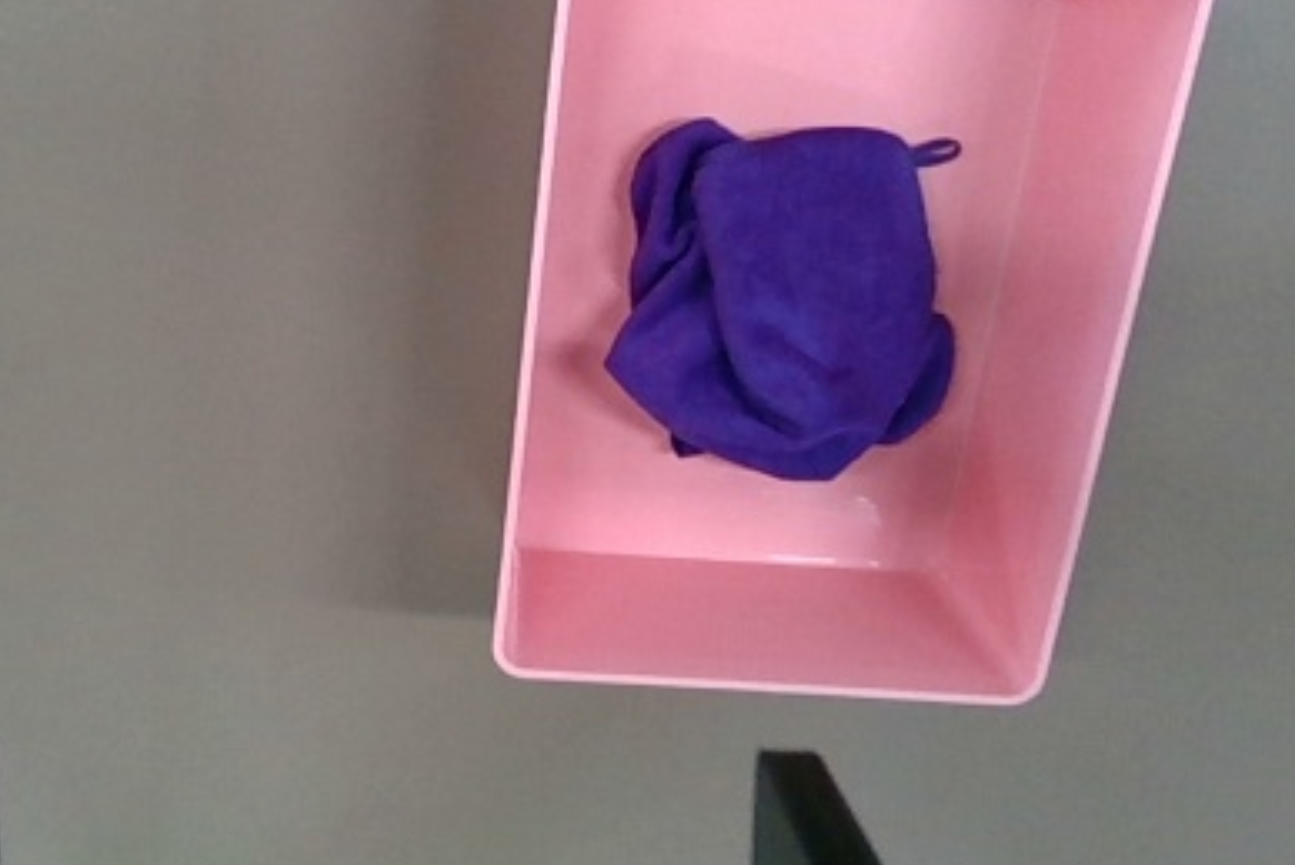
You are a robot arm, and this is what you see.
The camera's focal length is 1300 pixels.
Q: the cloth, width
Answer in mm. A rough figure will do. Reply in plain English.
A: The span of the cloth from edge to edge is 135 millimetres.
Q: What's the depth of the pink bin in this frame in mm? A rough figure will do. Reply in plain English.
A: Judging by eye, the pink bin is 650 millimetres from the camera.
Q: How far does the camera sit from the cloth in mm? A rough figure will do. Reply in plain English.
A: From where the picture was taken, the cloth is about 569 millimetres away.
